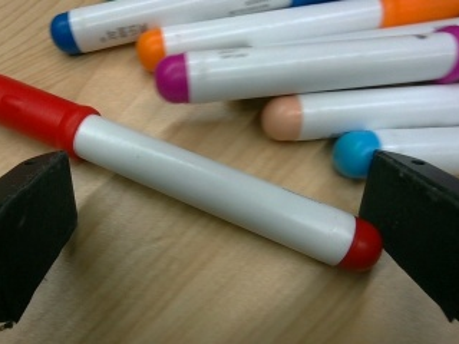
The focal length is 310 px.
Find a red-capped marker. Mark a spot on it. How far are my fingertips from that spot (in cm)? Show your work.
Where the fingertips would meet: pixel (222, 177), depth ≈ 11.2 cm
Red-capped marker: pixel (178, 172), depth ≈ 8.7 cm
Ahead = object depth − fingertip depth = 8.7 − 11.2 = -2.5 cm
Right of the fingertips ≈ -1.4 cm
Down from the fingertips ≈ -0.2 cm
Distance = √(ahead² + right² + down²) = √((-2.5)² + (-1.4)² + (-0.2)²) = 2.9 cm
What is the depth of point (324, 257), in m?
0.085
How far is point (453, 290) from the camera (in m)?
0.062
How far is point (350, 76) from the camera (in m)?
0.093
